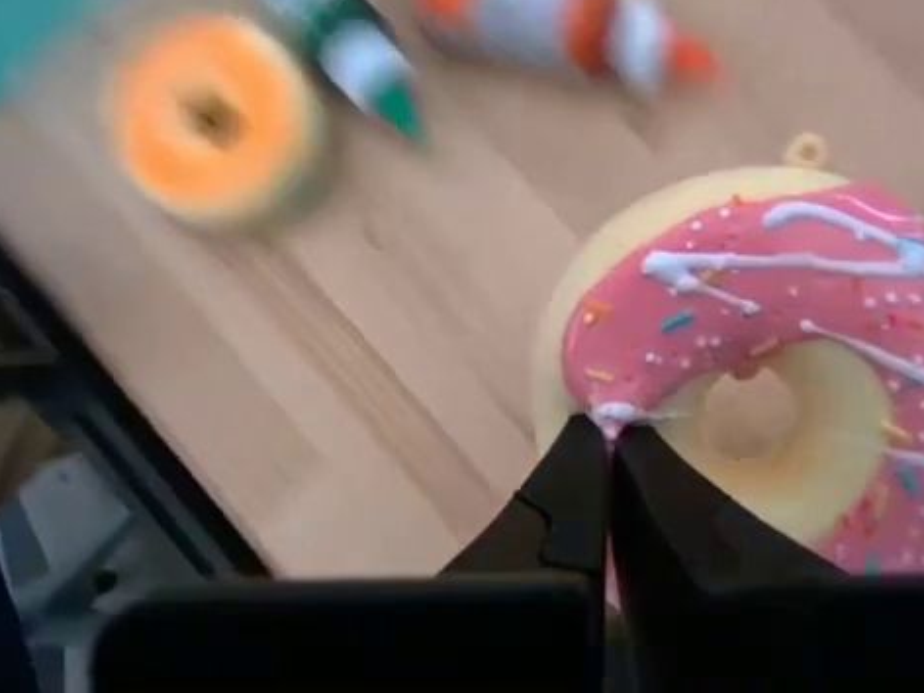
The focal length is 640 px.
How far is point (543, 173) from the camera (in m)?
0.262
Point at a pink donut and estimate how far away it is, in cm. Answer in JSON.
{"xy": [823, 265], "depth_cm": 9.5}
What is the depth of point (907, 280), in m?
0.095
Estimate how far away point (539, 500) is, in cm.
7.4
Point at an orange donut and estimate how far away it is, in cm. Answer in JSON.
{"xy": [214, 108], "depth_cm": 24.4}
